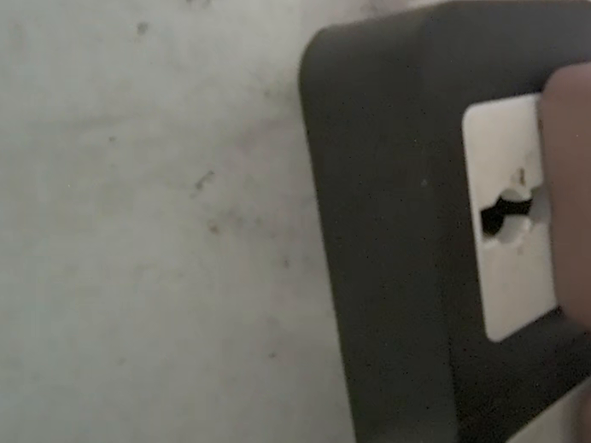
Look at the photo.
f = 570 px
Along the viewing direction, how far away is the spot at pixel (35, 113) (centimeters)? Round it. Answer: 9 centimeters
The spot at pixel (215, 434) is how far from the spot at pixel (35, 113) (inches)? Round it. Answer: 2 inches
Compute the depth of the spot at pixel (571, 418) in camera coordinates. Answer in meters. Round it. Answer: 0.09 meters
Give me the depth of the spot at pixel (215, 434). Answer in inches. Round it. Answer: 4 inches
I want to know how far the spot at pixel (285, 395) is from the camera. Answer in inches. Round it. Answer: 4 inches
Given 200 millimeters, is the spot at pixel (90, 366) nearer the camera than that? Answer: yes
